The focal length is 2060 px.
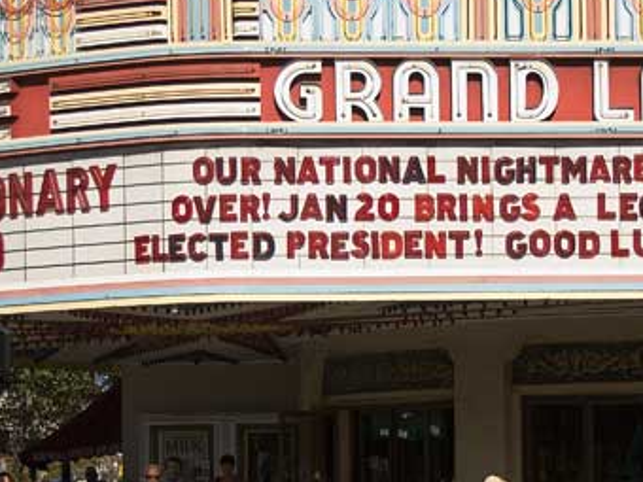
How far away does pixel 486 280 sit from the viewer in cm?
2064

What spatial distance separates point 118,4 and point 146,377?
13.3 metres

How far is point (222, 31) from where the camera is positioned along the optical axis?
20673mm

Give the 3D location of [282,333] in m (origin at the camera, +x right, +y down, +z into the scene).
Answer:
(-0.52, 1.24, 27.49)

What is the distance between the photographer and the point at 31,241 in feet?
69.4

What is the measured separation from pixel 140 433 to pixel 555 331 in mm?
9703

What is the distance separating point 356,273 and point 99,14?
146 inches

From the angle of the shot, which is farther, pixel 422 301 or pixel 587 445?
pixel 587 445

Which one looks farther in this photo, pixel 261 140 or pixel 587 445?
pixel 587 445

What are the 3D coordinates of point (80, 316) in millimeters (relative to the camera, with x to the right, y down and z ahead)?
(-2644, 829, 22587)

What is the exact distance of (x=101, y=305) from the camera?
2081cm

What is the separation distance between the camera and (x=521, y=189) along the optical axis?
68.2ft

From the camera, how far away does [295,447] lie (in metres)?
30.9

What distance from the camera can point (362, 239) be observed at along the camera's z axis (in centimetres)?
2060

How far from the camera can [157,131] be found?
2051cm

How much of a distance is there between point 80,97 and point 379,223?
130 inches

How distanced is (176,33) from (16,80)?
1.84 metres

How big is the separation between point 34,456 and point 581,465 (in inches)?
643

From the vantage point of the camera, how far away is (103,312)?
2267cm

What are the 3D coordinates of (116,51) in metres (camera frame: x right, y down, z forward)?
(-2.07, -1.90, 20.79)
